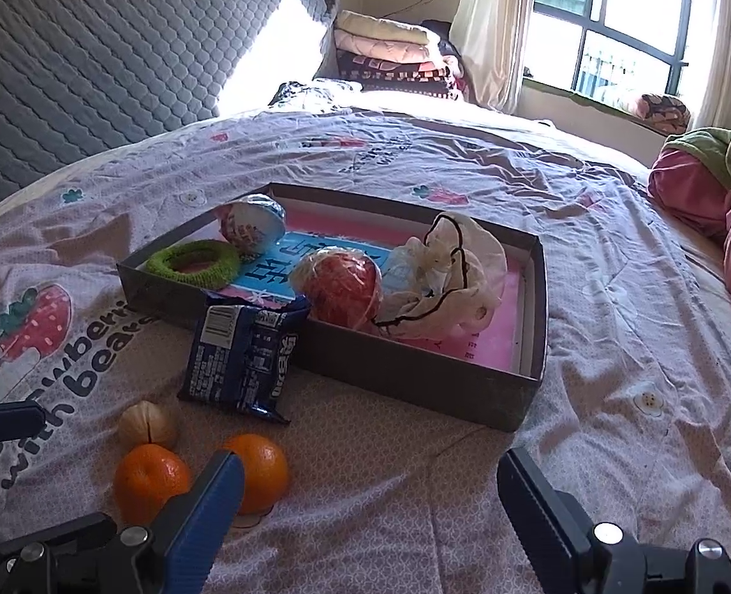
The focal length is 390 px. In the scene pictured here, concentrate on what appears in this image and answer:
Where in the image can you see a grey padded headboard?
(27, 74)

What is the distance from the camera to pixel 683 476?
0.167 m

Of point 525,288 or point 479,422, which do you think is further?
point 525,288

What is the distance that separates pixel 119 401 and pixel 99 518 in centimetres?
11.0

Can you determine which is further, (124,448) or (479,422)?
(479,422)

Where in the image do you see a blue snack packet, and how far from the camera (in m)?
(244, 360), 0.188 m

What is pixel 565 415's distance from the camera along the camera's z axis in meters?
0.201

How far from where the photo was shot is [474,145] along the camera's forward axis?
29.21 inches

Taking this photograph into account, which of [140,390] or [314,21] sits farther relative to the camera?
[314,21]

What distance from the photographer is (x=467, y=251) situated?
244 mm

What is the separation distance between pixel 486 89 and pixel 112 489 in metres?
2.711

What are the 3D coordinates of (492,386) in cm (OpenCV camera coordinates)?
(6.4, 4.4, 18.6)

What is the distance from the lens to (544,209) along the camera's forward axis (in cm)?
51.2

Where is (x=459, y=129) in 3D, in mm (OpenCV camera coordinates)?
(221, -408, 866)

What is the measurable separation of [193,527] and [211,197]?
1.439ft

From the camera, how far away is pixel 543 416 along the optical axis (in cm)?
19.8

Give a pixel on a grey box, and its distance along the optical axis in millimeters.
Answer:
(415, 379), 201 millimeters

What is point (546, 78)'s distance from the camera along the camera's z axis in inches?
107.13

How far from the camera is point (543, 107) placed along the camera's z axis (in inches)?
92.20

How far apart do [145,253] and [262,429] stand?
193 mm
